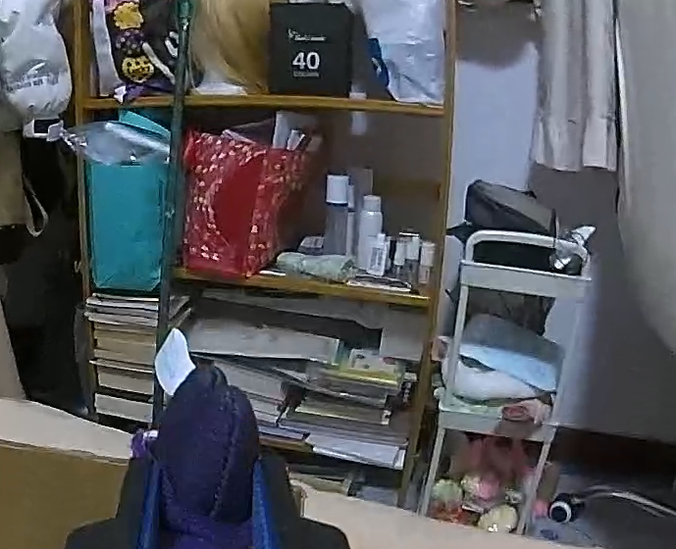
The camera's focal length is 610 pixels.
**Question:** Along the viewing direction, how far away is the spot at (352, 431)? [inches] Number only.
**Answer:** 45.5

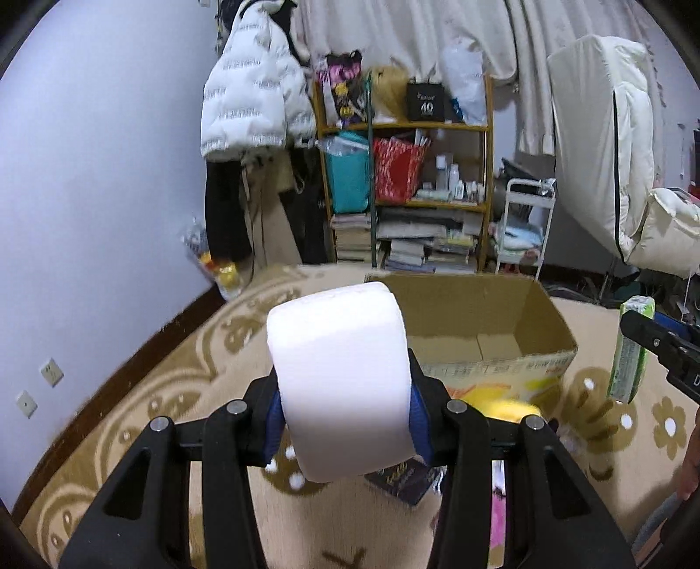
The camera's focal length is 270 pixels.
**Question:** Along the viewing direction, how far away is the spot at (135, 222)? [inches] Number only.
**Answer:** 32.7

